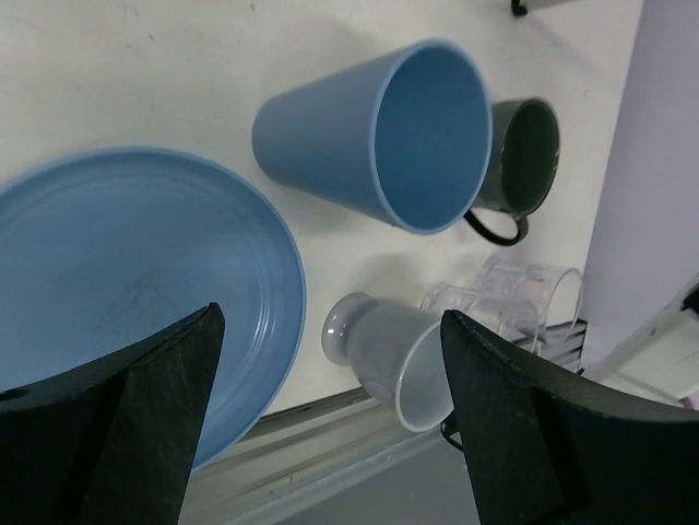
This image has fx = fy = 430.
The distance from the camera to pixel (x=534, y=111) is 335 millimetres.
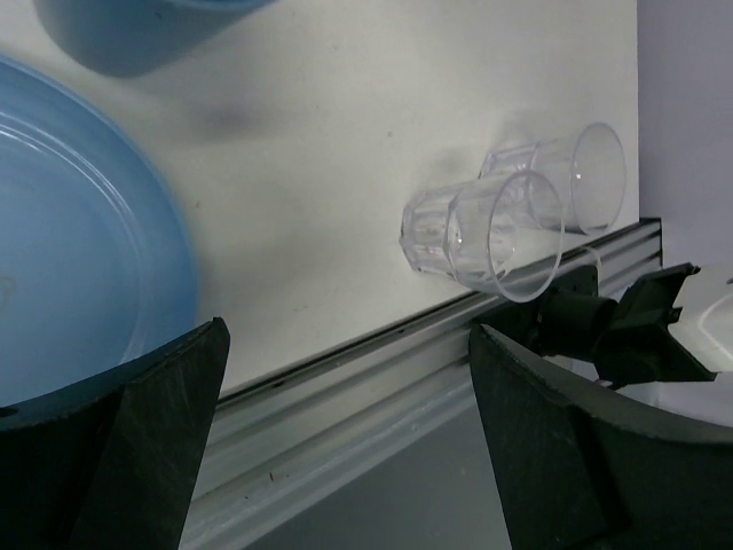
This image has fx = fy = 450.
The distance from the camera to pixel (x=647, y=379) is 340 millimetres.
